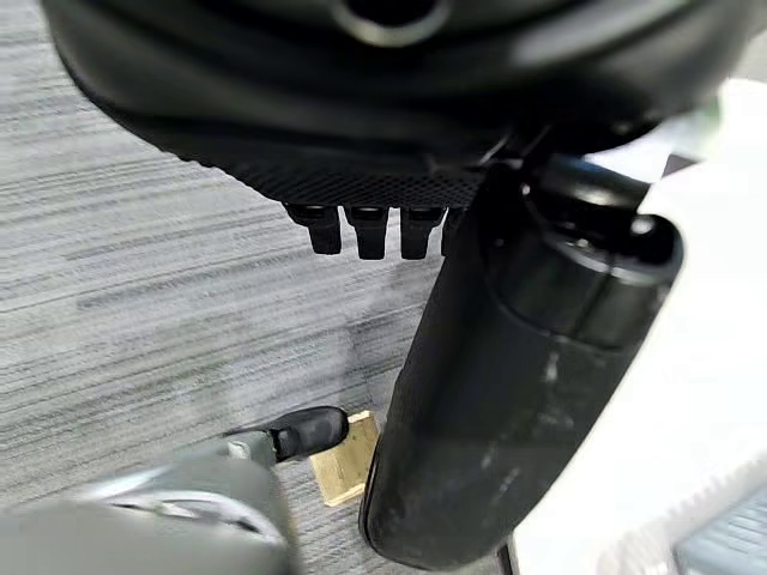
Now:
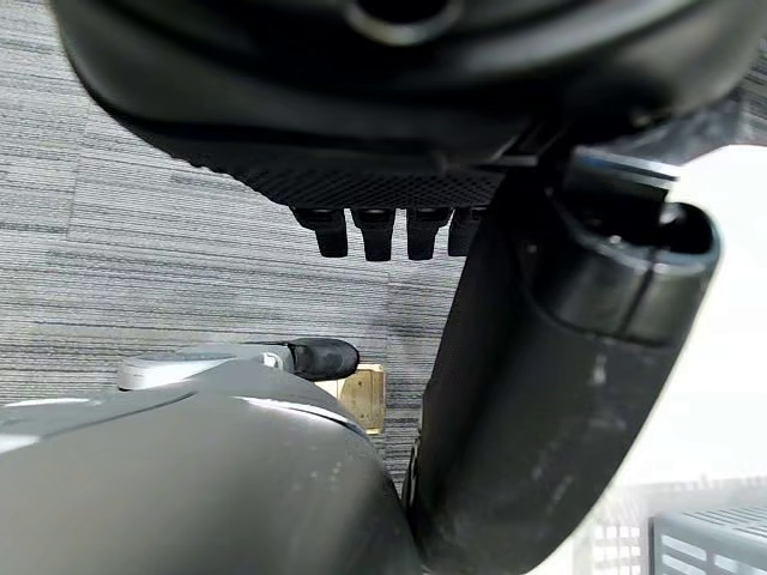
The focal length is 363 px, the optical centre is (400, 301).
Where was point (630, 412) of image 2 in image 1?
on the gripper
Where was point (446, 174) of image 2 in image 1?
on the gripper
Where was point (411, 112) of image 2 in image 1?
on the gripper
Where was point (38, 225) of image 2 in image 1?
out of view
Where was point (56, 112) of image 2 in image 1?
out of view
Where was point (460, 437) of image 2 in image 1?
on the gripper
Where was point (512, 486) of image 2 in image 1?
on the gripper
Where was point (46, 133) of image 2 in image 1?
out of view
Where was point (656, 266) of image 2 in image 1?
moved
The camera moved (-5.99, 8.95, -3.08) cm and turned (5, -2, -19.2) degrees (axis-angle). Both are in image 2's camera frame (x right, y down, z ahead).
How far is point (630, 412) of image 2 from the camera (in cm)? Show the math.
Match in image 1: it moves with the camera, so can't triangulate
Depth ≈ 6.1 cm
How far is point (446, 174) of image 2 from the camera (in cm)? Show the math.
Match in image 1: it moves with the camera, so can't triangulate
Depth ≈ 7.3 cm
